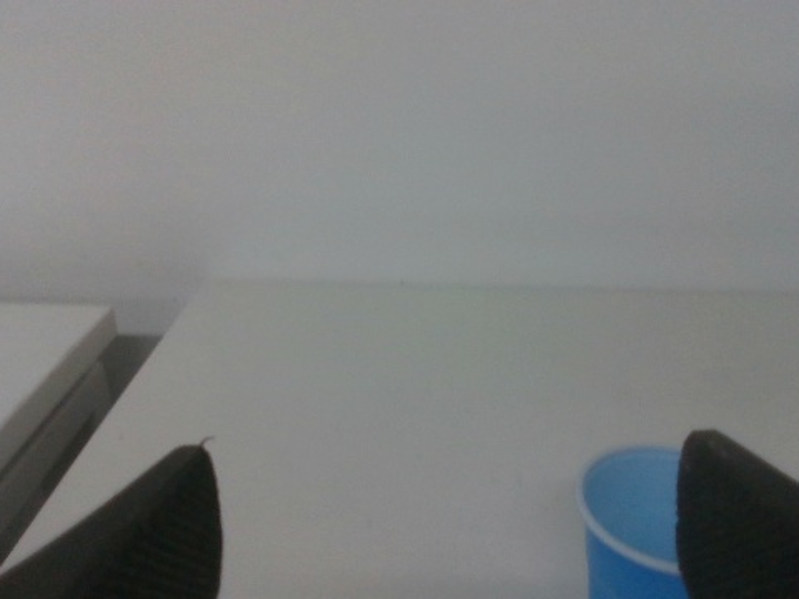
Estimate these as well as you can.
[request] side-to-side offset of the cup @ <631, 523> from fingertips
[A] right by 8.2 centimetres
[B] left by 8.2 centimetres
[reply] A
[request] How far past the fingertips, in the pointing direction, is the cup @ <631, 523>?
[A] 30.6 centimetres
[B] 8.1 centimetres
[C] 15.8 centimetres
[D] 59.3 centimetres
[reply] C
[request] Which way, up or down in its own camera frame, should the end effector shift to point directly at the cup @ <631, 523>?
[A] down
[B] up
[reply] A
